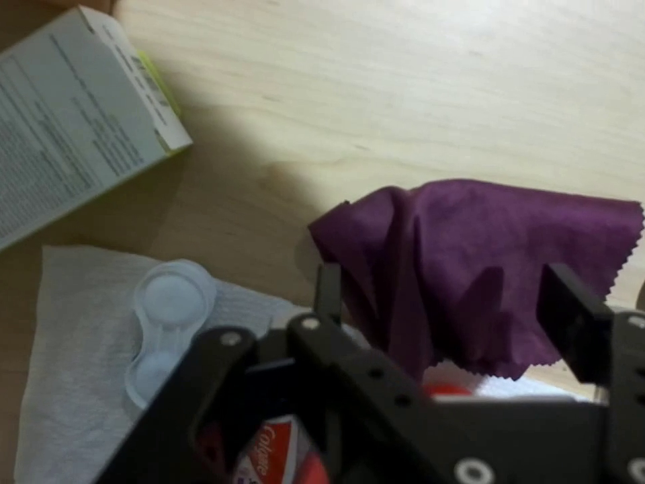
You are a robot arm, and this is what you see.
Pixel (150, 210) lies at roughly twenty-one centimetres from the camera.
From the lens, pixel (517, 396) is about twenty-two centimetres away.
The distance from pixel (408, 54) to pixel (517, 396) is sixteen centimetres.
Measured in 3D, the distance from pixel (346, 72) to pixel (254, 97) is four centimetres.
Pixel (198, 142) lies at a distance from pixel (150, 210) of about four centimetres.
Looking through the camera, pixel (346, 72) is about nineteen centimetres away.
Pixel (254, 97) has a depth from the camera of nineteen centimetres.
